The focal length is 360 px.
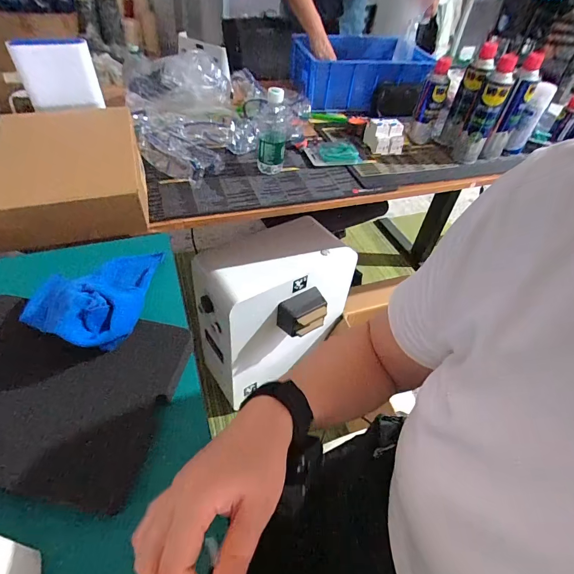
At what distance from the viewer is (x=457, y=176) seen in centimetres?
95.8

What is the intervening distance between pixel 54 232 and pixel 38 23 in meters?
2.151

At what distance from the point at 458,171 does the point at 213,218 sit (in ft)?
2.159

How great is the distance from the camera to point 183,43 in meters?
1.783

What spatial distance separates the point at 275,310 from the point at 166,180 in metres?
0.398

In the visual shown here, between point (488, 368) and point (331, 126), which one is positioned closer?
point (488, 368)

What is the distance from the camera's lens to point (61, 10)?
78.04 inches

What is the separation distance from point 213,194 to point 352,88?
0.573 metres

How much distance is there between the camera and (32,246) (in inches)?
24.59

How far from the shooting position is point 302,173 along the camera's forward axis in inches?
34.08

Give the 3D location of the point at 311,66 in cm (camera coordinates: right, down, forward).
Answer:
(6.7, -59.7, 98.2)

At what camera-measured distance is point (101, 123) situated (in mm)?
813

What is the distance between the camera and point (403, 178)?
2.937ft

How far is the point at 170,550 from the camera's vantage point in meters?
0.225

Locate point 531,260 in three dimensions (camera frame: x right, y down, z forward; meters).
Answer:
(0.138, -0.015, 0.204)

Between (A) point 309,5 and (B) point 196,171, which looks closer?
(B) point 196,171

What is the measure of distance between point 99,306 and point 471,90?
0.961m

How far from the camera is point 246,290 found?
94.3 centimetres

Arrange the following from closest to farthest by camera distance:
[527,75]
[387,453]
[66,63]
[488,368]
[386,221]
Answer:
1. [488,368]
2. [387,453]
3. [66,63]
4. [527,75]
5. [386,221]

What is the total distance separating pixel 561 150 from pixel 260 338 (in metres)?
0.814

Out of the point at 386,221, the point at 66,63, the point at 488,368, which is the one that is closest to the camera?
the point at 488,368

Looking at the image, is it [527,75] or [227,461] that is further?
[527,75]

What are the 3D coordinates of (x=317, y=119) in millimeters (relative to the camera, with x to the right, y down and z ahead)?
(87, -477, 1032)
